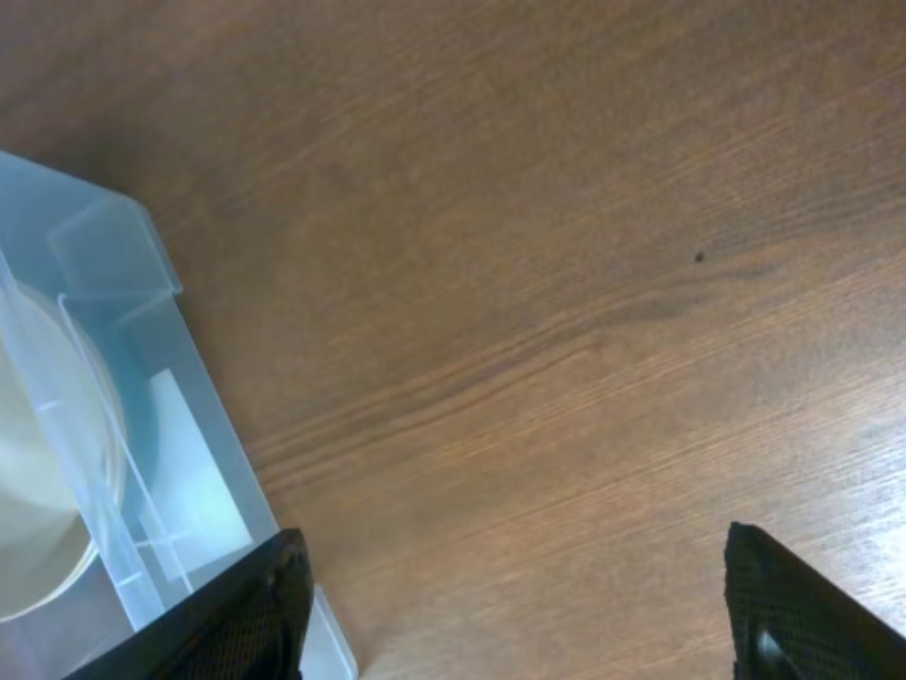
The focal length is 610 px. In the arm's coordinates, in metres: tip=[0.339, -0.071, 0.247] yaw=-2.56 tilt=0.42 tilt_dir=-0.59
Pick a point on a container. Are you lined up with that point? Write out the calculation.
Container: at (50, 237)
Spot straight below the gripper: (585, 381)
Offset right in the picture: about -0.260 m
Offset up in the picture: about 0.075 m
Picture right, in the arm's axes = (cos(yaw), sin(yaw)) = (cos(-2.56), sin(-2.56)) = (-0.836, -0.549)
Picture up, in the arm's axes = (-sin(yaw), cos(yaw)) = (0.549, -0.836)
Move = offset right * picture right + offset up * picture up = -0.260 * (-0.836, -0.549) + 0.075 * (0.549, -0.836) = (0.259, 0.080) m
Target = tip + move = (0.339, -0.071) + (0.259, 0.080) = (0.598, 0.009) m
Distance to move = sqrt(0.259^2 + 0.080^2) = 0.271 m
Lined up (within 0.02 m)? 0.271 >= 0.02, so no
